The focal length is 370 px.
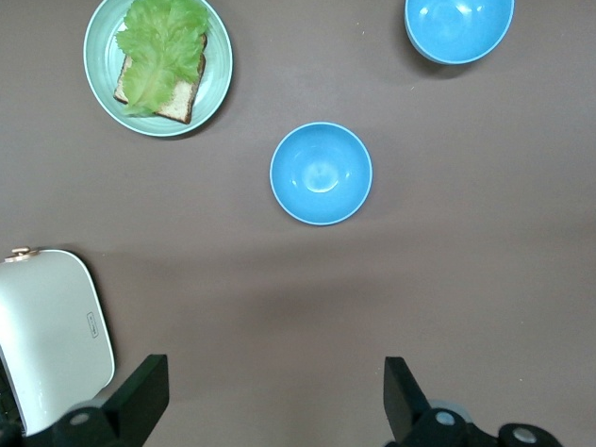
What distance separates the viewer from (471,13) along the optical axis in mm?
486

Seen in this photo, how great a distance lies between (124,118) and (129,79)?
0.180 ft

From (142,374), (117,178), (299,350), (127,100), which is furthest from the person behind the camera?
(299,350)

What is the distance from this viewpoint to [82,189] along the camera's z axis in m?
0.540

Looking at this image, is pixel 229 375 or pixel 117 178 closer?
pixel 117 178

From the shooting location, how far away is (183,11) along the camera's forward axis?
0.465m

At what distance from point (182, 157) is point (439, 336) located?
476 mm

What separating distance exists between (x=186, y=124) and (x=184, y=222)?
0.140 meters

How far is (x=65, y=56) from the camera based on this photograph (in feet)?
1.678

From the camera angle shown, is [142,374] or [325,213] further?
[325,213]

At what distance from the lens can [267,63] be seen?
0.509 metres

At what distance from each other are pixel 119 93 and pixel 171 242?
0.715 ft

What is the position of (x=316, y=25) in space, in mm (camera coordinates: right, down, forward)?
(25, -271, 500)

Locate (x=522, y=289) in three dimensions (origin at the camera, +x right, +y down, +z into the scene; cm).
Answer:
(34.5, 10.2, 55.2)

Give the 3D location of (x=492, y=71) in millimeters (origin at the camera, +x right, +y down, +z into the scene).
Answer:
(272, -213, 506)

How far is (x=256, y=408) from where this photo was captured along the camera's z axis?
0.589 metres

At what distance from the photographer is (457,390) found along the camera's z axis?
0.579 m

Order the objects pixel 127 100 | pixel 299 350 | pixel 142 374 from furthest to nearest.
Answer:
pixel 299 350 > pixel 127 100 > pixel 142 374

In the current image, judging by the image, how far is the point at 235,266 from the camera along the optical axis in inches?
21.79

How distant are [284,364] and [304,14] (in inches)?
20.31

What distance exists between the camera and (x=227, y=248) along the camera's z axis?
1.802 ft

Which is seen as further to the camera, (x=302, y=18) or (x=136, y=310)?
(x=136, y=310)

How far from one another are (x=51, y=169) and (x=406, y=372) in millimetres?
585
